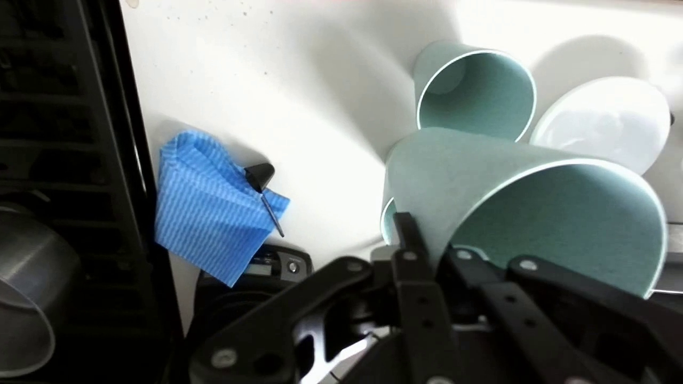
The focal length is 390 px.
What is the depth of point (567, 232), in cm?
18.3
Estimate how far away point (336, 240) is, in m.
0.52
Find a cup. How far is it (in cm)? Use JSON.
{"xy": [454, 188], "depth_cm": 15.3}
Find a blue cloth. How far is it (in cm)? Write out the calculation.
Pixel: (214, 225)
Edges: (159, 172), (261, 244)
Apparent size = √((261 − 159)² + (244 − 172)²) = 125 px
Physical size ≈ 14.7 cm
Depth = focal length × physical size ÷ apparent size = 390 × 14.7 ÷ 125 = 45.9 cm
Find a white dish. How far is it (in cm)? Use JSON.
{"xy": [605, 121], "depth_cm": 41.6}
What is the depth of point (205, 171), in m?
0.44
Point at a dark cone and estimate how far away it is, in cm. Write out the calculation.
Pixel: (259, 172)
Edges: (246, 167), (269, 181)
Apparent size = √((269 − 246)² + (181 − 167)²) = 27 px
Physical size ≈ 3.0 cm
Depth = focal length × physical size ÷ apparent size = 390 × 3.0 ÷ 27 = 43.3 cm
